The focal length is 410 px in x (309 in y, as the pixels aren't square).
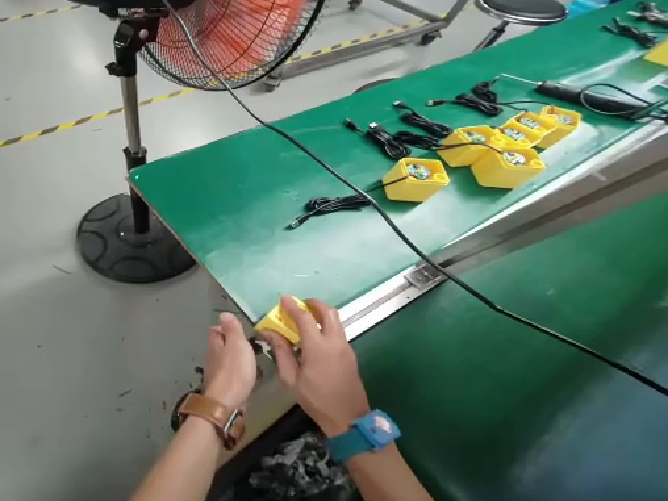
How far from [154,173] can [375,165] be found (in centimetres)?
37.9

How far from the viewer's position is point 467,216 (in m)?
0.791

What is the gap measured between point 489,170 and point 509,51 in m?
0.616

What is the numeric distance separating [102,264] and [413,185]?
1001 millimetres

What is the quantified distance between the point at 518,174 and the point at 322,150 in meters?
0.307

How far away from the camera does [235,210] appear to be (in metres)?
0.625

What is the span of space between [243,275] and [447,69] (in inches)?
31.55

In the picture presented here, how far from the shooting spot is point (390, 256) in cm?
66.6

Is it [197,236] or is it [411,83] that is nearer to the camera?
[197,236]

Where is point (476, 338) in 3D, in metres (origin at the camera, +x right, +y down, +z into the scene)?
(0.166, 0.138, 0.676)

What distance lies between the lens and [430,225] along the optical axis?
752 mm

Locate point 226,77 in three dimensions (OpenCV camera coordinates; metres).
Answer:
(-0.144, -0.333, 0.546)

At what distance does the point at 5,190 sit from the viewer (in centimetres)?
127.7

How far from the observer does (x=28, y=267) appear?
1.171m

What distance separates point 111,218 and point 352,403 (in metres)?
1.133

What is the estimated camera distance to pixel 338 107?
2.623 ft

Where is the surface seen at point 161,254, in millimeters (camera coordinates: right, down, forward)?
(-537, 33, 1272)

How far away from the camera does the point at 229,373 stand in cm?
44.6

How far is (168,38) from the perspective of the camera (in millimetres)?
563
